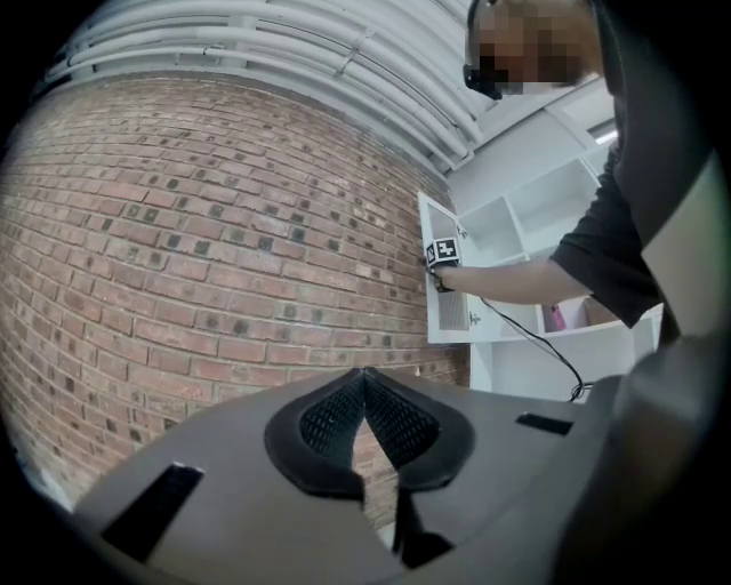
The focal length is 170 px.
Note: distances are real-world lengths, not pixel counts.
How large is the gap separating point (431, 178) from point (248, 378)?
151.9cm

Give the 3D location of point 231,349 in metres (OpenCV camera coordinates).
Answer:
(-0.313, 0.143, 0.336)

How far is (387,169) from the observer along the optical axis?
32.85 inches

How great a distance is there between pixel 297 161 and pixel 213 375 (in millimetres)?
728

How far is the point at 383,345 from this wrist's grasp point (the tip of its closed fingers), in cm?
48.7

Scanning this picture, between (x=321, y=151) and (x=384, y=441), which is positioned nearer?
(x=384, y=441)

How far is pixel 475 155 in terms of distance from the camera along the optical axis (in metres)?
1.090

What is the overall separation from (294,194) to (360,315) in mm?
458

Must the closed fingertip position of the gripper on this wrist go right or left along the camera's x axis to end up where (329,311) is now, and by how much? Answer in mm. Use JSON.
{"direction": "left", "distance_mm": 110}

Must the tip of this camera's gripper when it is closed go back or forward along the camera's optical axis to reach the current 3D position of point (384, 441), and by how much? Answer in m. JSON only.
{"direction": "back", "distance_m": 0.028}

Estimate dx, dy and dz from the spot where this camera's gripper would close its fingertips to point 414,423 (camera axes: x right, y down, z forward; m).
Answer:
(0.014, 0.007, -0.046)

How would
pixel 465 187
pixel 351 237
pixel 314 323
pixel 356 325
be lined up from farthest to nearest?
pixel 465 187 → pixel 351 237 → pixel 356 325 → pixel 314 323

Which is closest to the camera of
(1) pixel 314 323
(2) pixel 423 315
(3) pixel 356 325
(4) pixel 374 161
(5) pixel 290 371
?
(5) pixel 290 371

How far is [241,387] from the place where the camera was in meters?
0.326

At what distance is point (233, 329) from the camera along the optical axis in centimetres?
34.9

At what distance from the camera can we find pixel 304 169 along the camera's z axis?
549mm

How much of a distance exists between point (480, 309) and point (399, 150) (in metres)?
1.120

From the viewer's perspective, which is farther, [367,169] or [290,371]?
[367,169]

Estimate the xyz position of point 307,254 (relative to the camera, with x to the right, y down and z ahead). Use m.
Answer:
(-0.169, -0.103, 0.497)

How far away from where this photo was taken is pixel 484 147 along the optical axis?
1.015m

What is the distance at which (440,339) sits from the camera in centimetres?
54.3

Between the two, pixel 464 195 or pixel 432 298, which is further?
pixel 464 195

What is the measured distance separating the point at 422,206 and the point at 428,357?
2.133 feet

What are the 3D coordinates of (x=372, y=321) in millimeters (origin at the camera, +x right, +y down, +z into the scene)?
(29, 111, 571)

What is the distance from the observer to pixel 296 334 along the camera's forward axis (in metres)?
0.432

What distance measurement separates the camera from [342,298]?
52.8 centimetres

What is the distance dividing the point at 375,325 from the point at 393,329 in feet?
0.271
